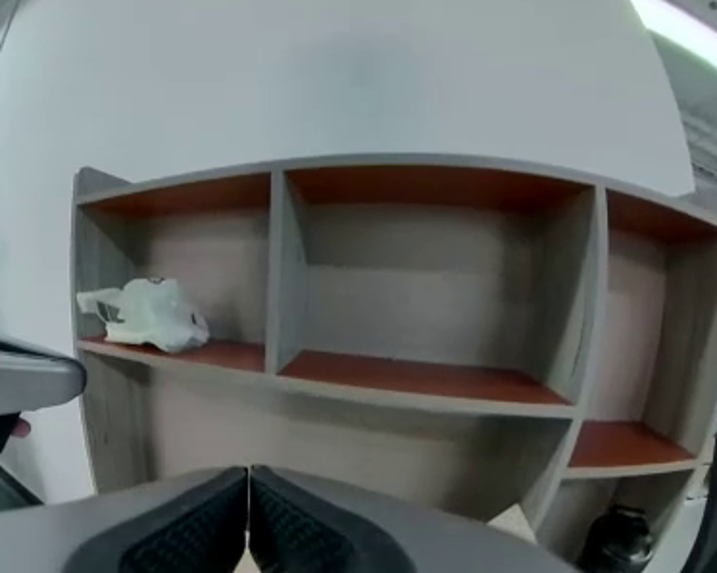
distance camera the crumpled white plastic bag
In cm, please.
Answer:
27.9 cm.
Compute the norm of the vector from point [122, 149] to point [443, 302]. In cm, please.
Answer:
62.3 cm.
